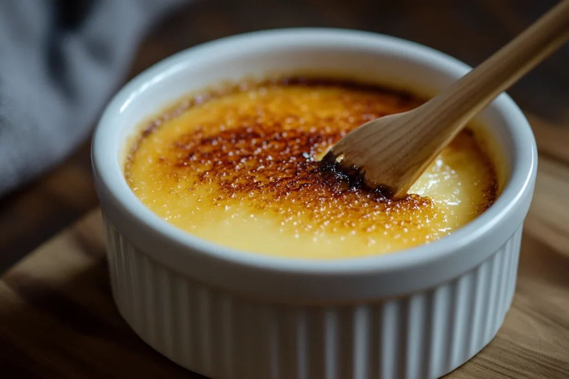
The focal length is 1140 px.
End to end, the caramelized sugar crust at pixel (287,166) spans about 80 millimeters.
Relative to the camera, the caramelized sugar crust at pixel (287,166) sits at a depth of 246 millimeters.
